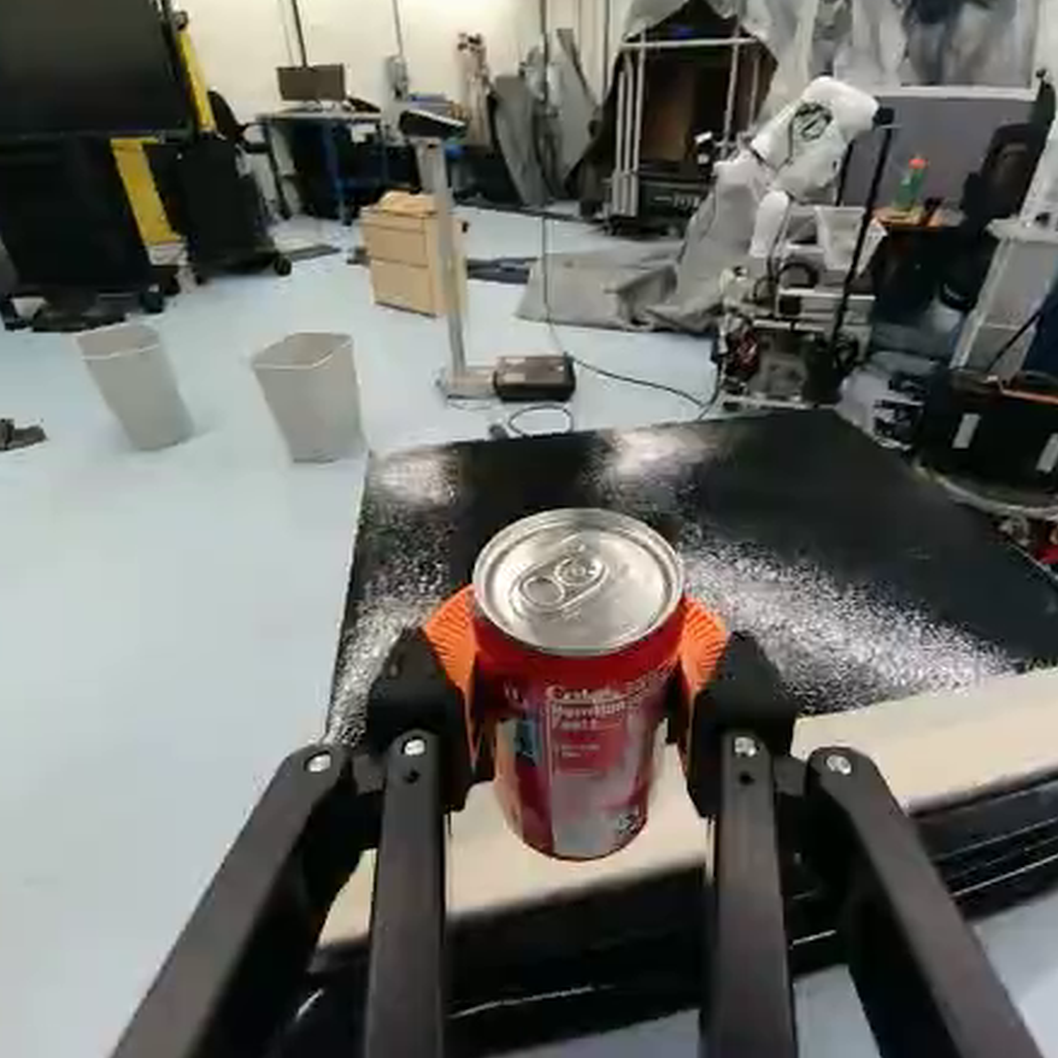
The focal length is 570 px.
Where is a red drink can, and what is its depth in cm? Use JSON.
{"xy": [574, 589], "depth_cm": 15.8}
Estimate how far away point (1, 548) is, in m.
1.607
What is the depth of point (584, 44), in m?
7.085
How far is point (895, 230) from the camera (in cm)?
247.0
